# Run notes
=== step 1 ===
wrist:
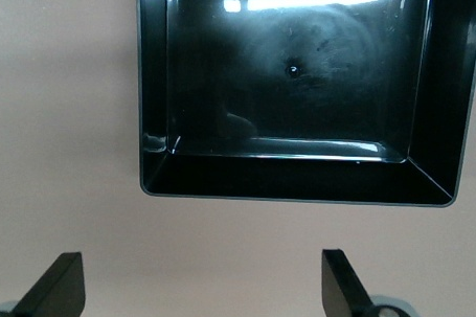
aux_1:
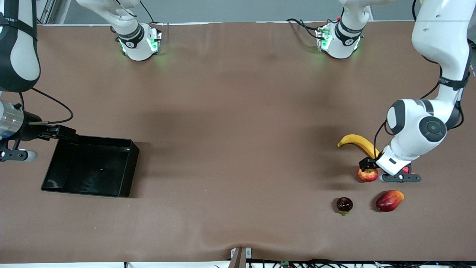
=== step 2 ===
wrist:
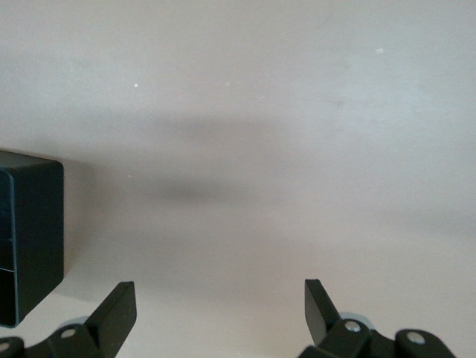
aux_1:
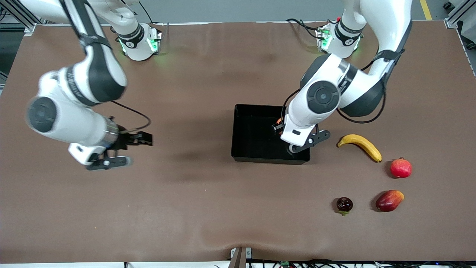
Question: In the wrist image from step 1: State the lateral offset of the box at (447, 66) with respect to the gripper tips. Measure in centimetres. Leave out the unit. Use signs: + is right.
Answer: 24.6

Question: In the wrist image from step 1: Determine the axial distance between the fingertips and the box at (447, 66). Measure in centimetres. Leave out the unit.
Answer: 27.4

